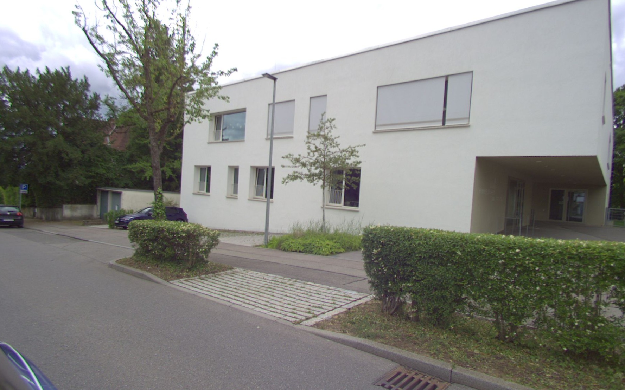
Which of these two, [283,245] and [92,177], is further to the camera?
[92,177]

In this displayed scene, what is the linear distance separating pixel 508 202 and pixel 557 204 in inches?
817

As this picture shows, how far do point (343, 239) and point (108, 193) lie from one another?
23.8 meters

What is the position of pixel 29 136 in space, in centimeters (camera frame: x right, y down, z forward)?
(-2081, -416, 2559)

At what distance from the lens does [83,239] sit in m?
15.5

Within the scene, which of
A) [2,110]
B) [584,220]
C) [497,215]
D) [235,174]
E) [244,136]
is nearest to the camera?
[497,215]

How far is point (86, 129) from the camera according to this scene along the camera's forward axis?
27.8 metres

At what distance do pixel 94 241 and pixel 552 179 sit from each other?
84.9 ft

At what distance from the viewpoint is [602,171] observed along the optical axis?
614 inches

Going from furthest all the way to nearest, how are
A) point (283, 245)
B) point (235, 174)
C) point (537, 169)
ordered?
point (235, 174) → point (537, 169) → point (283, 245)

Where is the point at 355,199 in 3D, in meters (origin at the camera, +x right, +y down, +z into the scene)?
(1.91, 0.20, 15.62)

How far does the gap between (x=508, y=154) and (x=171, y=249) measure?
35.0 feet

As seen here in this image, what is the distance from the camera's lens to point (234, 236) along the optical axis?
16899mm

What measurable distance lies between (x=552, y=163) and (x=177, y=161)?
28260 millimetres

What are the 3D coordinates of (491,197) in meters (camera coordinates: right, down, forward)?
(7.18, 0.09, 14.18)

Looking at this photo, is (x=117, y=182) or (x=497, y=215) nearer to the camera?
(x=497, y=215)

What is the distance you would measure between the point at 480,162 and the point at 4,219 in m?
27.3

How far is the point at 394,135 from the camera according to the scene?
1433 centimetres

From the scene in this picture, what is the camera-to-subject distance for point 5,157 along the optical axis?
25.5 meters

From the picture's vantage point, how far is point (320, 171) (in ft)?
47.0

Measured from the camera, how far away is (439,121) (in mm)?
13208

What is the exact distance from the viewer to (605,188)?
24.6 metres

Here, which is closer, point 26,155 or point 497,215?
point 497,215
